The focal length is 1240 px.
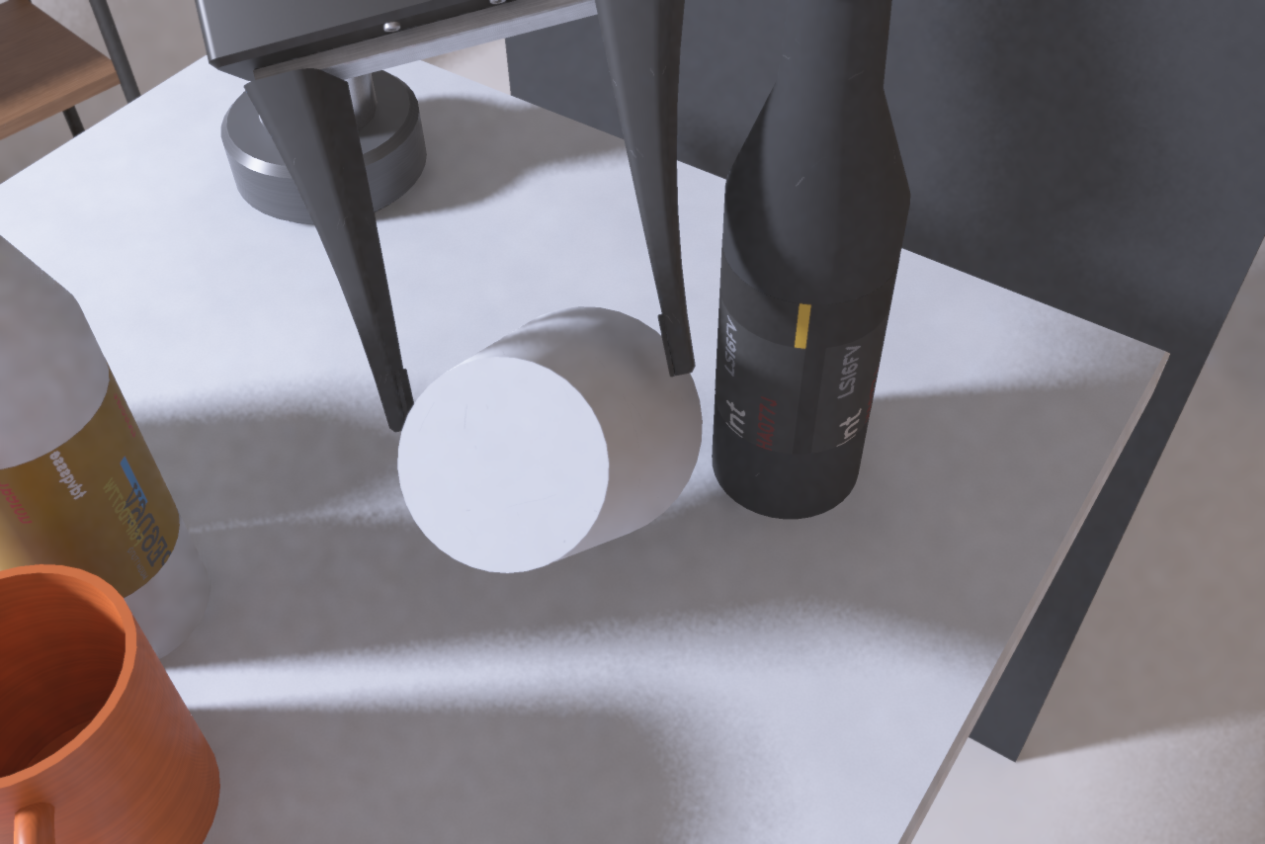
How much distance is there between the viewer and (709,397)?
530mm

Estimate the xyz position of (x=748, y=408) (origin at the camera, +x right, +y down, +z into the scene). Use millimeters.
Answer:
(42, -5, 448)

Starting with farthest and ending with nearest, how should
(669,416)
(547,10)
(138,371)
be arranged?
(138,371)
(669,416)
(547,10)

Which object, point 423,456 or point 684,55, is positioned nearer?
point 423,456

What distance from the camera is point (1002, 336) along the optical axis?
0.552 meters

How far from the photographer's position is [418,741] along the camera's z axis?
16.78 inches

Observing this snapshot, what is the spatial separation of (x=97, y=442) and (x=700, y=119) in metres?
0.612

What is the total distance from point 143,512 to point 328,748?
0.333ft

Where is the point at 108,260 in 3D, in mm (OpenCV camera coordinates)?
(-252, -78, 596)

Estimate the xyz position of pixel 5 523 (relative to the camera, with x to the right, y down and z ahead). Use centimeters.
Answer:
(-19.1, 3.1, 37.8)

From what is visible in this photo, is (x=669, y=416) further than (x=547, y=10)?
Yes

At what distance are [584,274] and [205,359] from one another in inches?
6.92

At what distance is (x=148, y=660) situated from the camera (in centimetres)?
36.0

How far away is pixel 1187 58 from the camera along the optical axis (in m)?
0.673

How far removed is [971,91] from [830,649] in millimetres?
446

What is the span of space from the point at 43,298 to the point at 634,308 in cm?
27.4

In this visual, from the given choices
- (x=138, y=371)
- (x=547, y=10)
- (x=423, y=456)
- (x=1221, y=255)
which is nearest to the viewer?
(x=423, y=456)

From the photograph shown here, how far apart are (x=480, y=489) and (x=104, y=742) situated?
123mm

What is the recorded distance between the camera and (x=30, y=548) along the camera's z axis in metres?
0.388

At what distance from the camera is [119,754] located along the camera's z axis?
346mm

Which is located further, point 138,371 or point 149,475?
point 138,371

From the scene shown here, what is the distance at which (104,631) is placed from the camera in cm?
38.9

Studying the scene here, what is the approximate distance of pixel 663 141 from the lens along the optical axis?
0.370m
